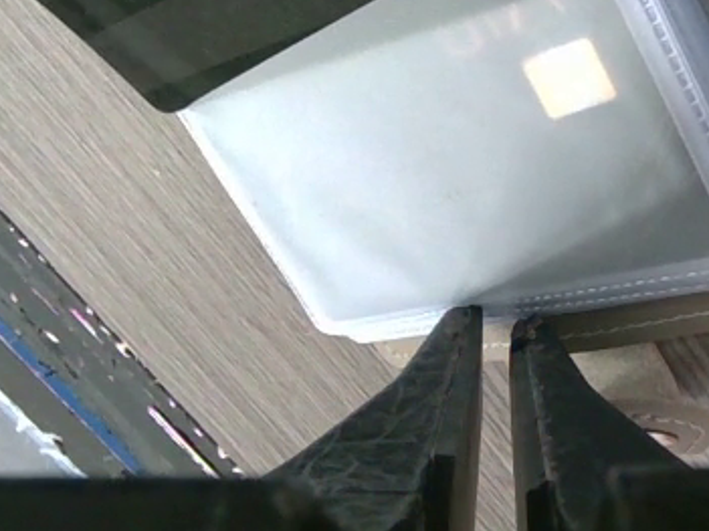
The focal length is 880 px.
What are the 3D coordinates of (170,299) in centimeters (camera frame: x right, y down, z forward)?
(-4.6, 0.8, 23.6)

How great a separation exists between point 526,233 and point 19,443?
0.322 m

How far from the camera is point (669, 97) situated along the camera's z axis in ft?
0.320

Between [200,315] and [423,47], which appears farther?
[200,315]

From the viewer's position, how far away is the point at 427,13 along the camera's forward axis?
110 millimetres

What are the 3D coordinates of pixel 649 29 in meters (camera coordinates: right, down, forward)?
(0.033, -0.027, 0.094)

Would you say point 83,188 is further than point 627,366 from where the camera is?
Yes

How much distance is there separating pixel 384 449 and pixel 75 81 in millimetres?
137

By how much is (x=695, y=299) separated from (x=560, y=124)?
3.5cm

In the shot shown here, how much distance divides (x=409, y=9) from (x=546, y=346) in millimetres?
49

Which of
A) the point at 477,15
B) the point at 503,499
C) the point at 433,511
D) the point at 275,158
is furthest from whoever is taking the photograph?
the point at 503,499

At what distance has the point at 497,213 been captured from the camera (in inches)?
4.91

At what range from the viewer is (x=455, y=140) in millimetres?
121

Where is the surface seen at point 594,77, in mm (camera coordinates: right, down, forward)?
(29, -23, 102)

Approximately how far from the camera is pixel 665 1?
93 mm

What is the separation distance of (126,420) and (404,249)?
19.5 cm

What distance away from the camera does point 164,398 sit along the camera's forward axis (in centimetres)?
28.1

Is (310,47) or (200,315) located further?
(200,315)

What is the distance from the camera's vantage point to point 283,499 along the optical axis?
41 mm

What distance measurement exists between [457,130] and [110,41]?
62 mm

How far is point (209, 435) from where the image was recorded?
281 mm

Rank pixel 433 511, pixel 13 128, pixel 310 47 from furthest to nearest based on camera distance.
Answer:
1. pixel 13 128
2. pixel 310 47
3. pixel 433 511

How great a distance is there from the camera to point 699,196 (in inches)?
4.03
